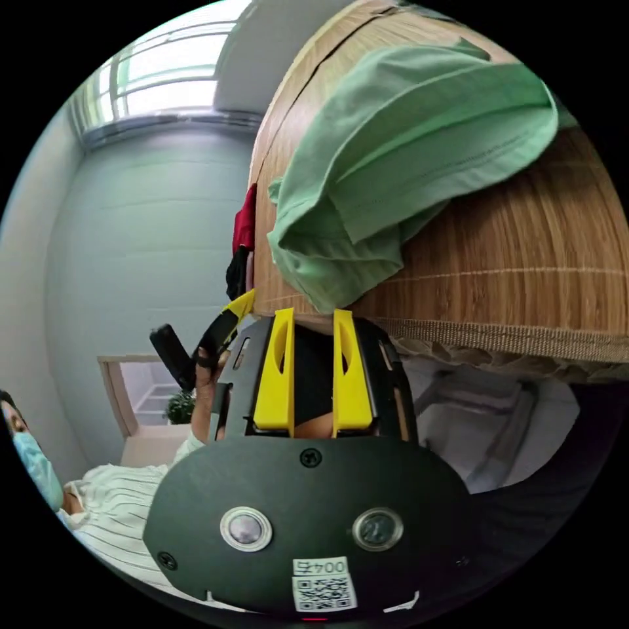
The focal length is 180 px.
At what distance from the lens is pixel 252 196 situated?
801mm

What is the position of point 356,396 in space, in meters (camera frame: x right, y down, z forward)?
(0.016, 0.030, 0.068)

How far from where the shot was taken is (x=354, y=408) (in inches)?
2.51

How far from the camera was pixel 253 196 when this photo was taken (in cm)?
80.8

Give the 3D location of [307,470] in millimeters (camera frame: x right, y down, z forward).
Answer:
(-2, 42, 41)

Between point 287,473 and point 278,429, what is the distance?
0.020 meters

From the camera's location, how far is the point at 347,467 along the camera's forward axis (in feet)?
0.137

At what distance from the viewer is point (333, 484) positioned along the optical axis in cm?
3.8

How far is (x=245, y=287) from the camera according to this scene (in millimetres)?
871

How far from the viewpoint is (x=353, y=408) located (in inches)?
2.51

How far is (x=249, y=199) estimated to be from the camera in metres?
0.786

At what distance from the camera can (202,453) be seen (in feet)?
0.139

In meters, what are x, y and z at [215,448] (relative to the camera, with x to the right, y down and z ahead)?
(-0.032, 0.041, 0.045)
